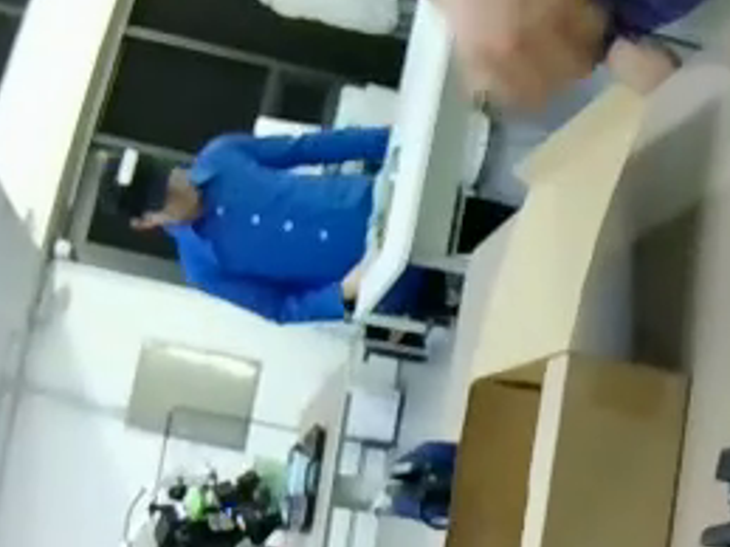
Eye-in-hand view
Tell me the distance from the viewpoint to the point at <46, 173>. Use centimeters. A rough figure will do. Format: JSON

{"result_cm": 631}

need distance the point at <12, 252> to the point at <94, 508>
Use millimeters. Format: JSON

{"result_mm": 1567}

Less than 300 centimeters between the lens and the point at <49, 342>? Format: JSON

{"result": false}

